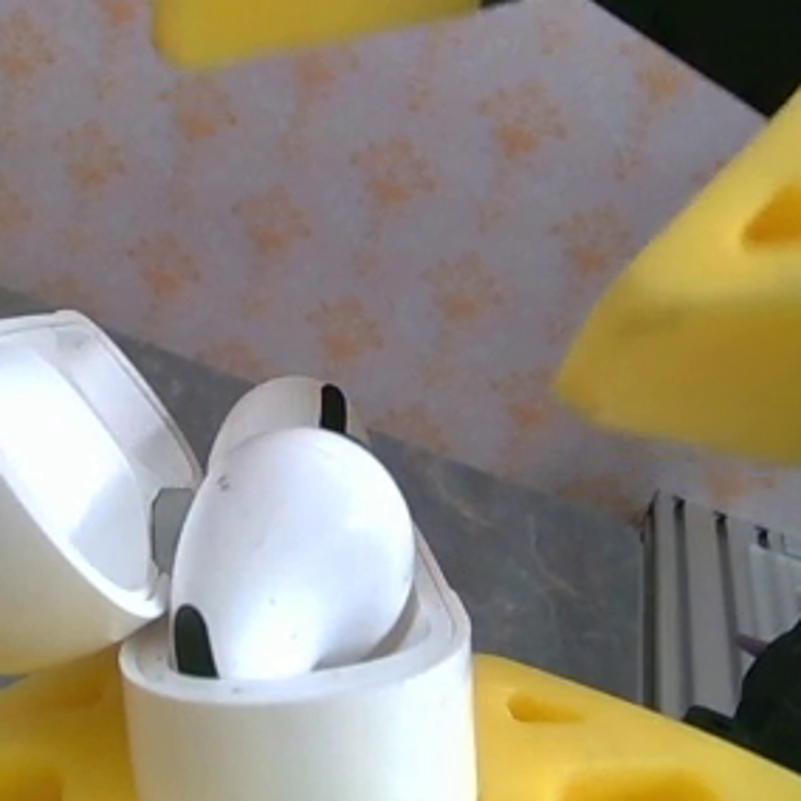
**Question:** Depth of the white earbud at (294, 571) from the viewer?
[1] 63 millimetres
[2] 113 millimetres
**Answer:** [1] 63 millimetres

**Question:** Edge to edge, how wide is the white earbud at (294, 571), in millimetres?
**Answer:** 14 millimetres

